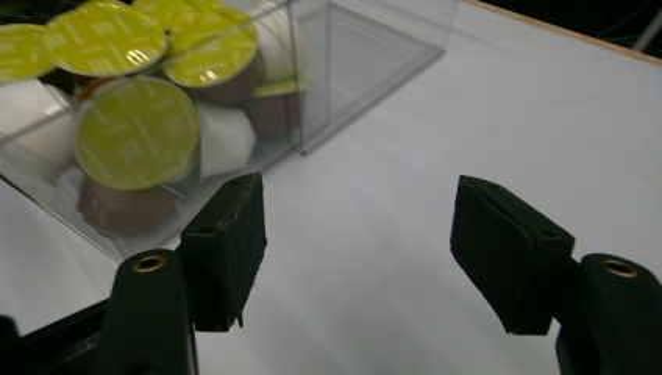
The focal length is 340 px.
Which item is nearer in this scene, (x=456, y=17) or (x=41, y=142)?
(x=41, y=142)

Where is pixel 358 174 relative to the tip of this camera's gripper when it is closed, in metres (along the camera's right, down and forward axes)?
(0.010, -0.015, 0.122)

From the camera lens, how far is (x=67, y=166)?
5.20 inches

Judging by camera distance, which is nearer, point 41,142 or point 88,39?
point 41,142

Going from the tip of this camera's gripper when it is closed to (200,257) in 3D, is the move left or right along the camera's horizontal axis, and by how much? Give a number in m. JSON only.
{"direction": "left", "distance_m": 0.036}

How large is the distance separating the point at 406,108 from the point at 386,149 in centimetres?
5.1

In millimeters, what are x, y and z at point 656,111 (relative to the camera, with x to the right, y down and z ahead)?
(263, -61, 272)

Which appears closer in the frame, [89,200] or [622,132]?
[89,200]

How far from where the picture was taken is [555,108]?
0.906 feet

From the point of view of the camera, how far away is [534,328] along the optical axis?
7.7cm

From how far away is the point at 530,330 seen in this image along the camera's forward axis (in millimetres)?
78

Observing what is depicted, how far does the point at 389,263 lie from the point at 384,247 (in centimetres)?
1.0

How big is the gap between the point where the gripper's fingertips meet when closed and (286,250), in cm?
9.9

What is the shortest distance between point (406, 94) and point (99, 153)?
229mm

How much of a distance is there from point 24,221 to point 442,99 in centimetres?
31.4

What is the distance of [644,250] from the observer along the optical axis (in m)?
0.198

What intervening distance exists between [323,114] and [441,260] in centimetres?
12.3

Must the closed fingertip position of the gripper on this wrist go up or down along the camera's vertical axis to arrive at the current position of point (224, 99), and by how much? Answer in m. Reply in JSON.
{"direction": "up", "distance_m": 0.052}

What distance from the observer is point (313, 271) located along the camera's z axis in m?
0.192

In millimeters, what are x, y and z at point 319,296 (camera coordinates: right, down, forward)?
(-6, 59, 184)

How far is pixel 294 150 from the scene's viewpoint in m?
0.245

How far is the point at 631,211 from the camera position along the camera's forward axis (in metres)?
0.214

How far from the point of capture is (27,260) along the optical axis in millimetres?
199

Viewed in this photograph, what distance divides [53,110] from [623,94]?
39.9 cm

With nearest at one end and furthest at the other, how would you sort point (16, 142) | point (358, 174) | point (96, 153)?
point (16, 142) < point (96, 153) < point (358, 174)

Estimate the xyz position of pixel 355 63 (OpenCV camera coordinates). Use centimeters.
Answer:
(2.3, -11.3, 31.0)

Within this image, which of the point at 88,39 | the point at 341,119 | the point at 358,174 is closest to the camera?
the point at 88,39
